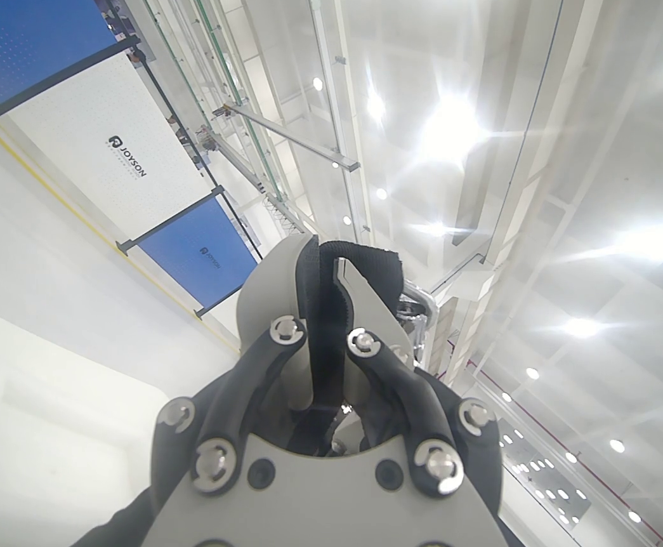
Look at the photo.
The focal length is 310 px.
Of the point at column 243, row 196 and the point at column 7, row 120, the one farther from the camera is the point at column 243, row 196.
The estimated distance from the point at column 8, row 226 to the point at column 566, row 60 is 4.62 metres.
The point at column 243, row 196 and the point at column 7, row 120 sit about 5.20 metres from each other.
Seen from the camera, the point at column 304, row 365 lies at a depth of 0.10 metres.
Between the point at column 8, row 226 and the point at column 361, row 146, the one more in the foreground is the point at column 8, row 226.
